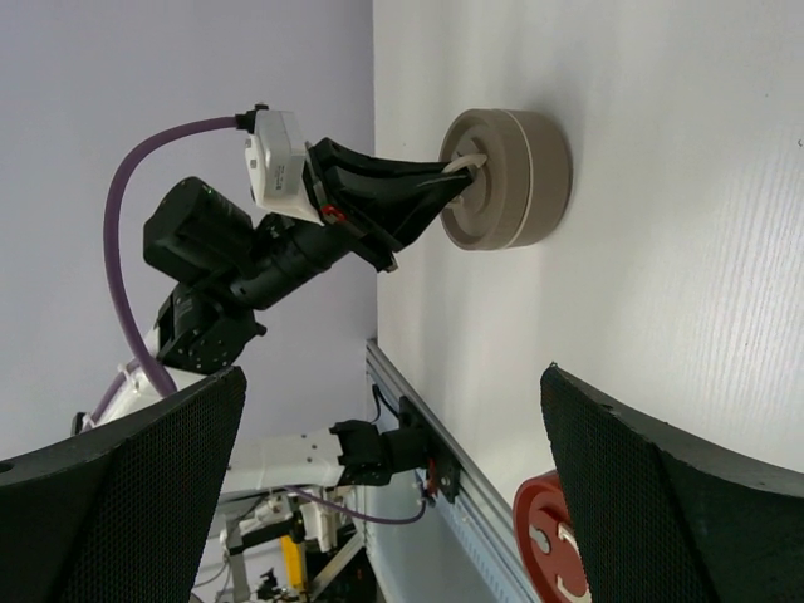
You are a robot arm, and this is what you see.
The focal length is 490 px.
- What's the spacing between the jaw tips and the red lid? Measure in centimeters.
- 28.8 cm.
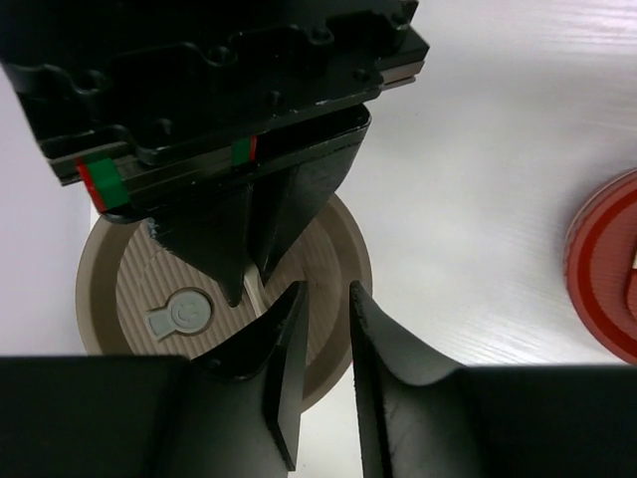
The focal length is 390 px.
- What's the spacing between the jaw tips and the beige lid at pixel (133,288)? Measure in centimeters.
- 7.4 cm.
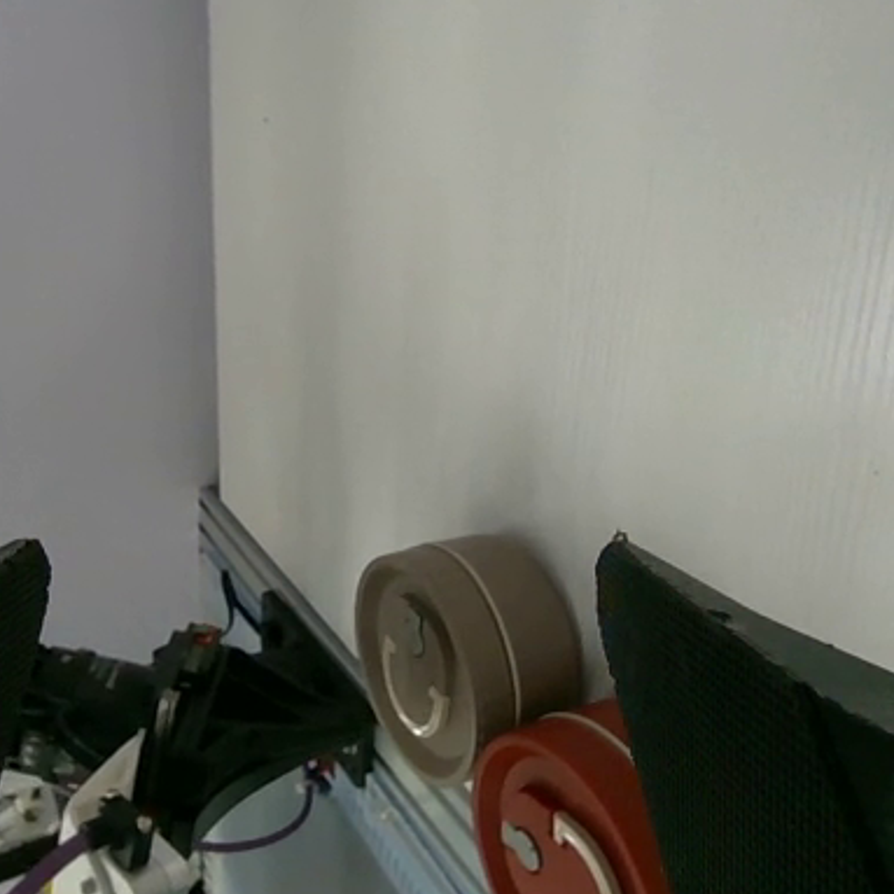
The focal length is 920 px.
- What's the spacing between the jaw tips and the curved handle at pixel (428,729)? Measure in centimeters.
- 32.4 cm.
